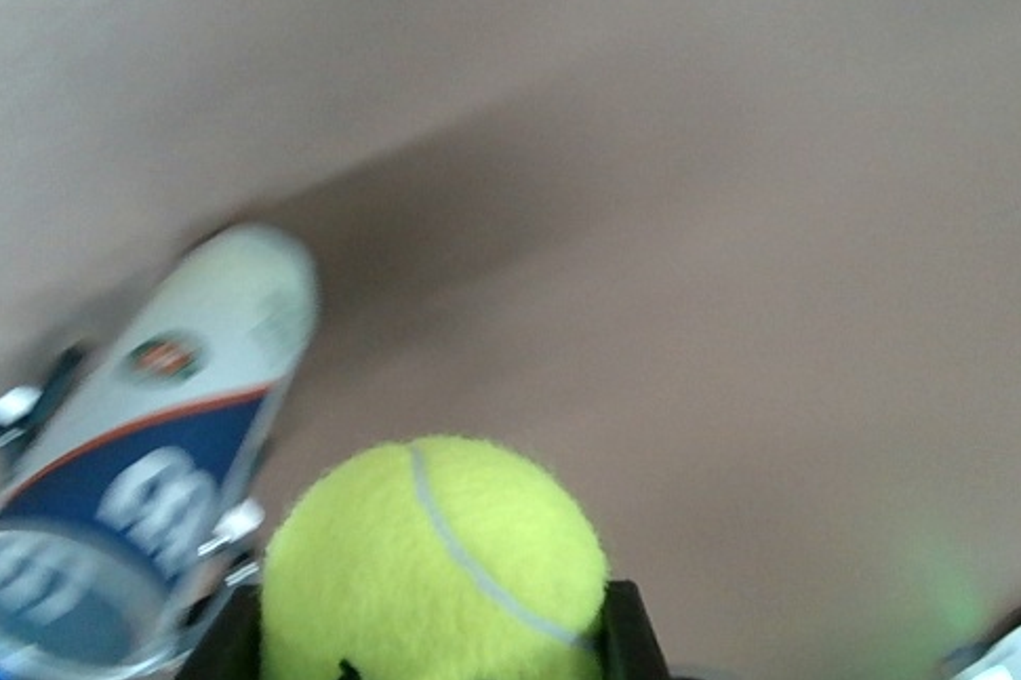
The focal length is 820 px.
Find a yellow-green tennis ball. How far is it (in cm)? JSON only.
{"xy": [434, 588], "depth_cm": 12.0}
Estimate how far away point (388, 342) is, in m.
0.449
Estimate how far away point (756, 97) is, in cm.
35.9
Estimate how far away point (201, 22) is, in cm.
34.7
